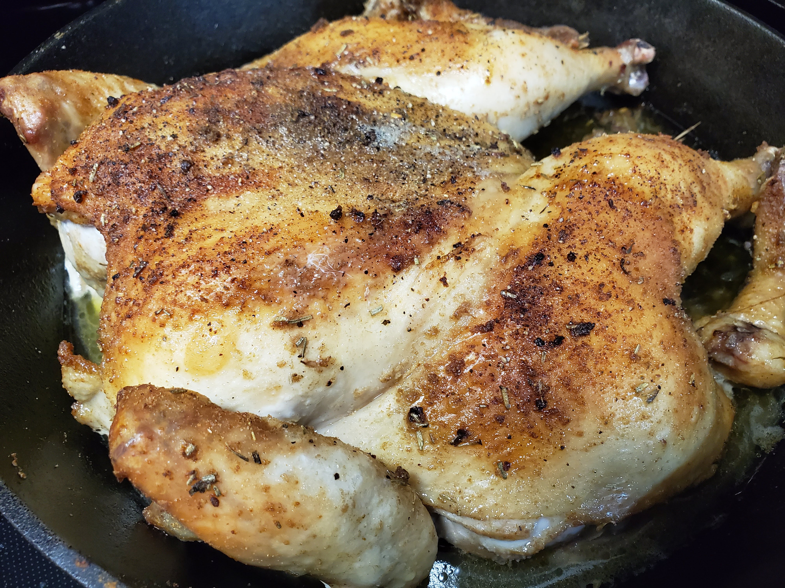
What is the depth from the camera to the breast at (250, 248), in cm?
20.4
